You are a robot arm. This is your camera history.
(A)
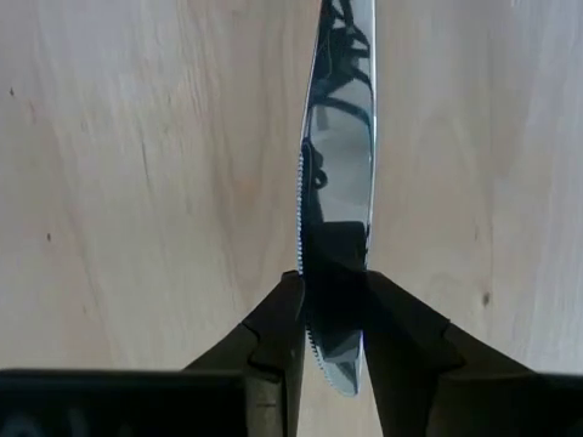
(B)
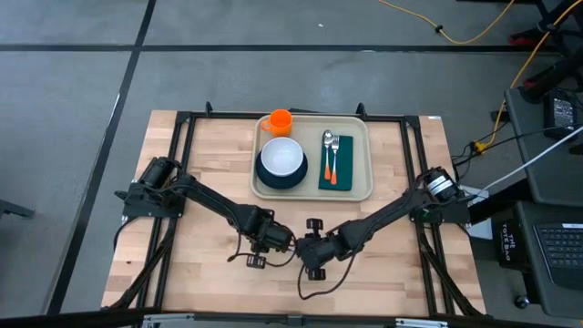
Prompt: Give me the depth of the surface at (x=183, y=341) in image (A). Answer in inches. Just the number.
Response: 5.5

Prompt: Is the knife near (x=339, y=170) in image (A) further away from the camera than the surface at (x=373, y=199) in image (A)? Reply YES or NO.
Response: NO

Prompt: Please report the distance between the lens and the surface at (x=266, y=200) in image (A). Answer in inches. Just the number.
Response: 5.2

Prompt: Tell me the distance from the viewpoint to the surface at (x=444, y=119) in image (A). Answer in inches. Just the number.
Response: 5.1

